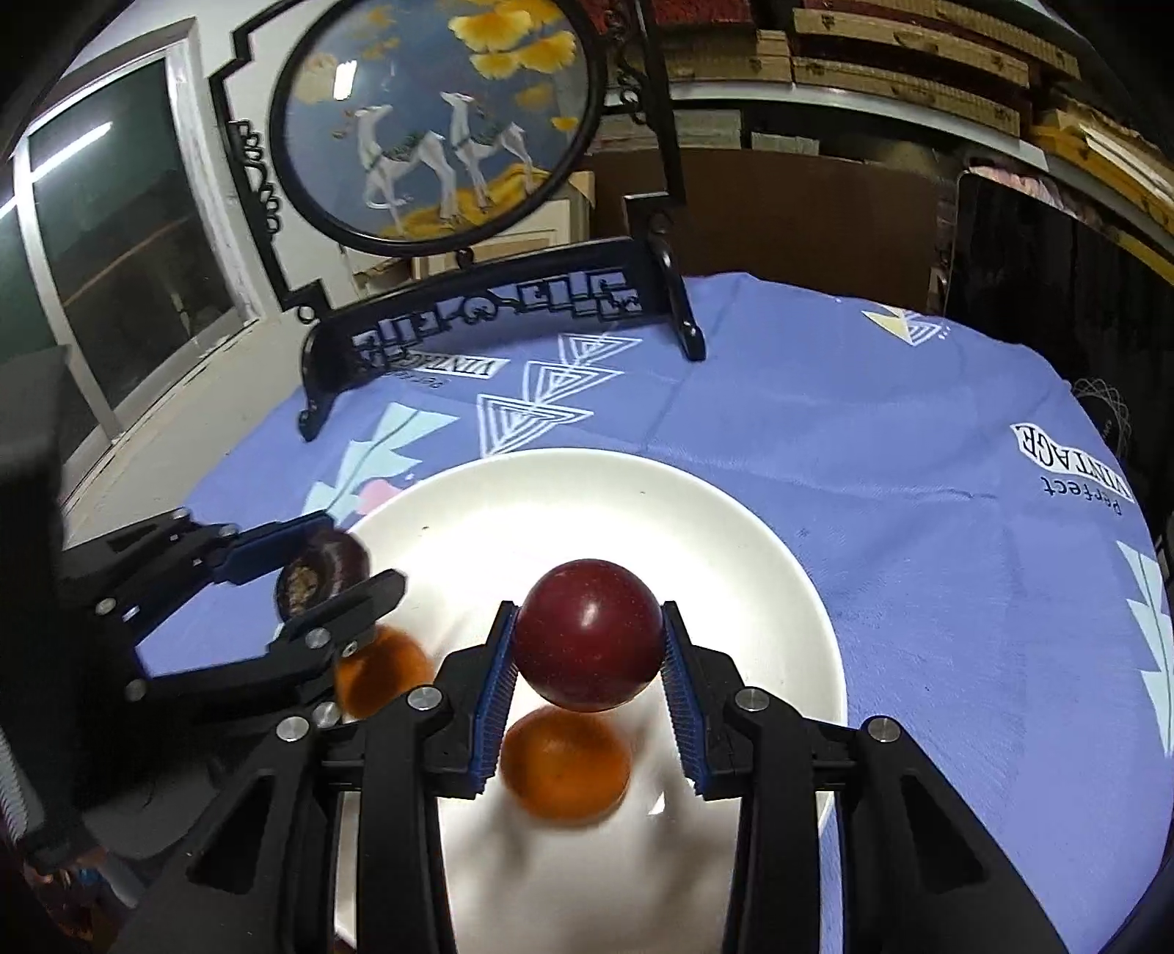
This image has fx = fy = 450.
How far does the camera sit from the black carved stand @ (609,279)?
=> Around 388 mm
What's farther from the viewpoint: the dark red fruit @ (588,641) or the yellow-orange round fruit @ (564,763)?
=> The yellow-orange round fruit
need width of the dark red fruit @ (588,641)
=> Around 35 mm
